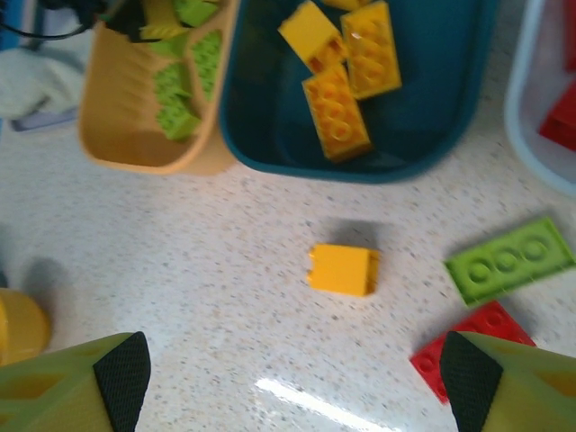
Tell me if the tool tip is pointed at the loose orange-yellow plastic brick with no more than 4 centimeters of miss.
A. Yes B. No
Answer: B
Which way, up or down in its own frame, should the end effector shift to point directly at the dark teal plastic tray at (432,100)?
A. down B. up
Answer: B
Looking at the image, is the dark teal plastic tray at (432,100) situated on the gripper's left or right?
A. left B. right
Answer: B
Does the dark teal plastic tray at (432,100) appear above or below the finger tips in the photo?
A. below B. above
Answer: B
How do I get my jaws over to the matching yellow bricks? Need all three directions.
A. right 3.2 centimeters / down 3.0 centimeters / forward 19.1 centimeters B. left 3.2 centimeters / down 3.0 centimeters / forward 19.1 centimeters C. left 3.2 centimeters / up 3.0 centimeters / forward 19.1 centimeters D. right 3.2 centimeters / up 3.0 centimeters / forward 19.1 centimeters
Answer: D
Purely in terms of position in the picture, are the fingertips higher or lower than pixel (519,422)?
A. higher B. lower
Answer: A
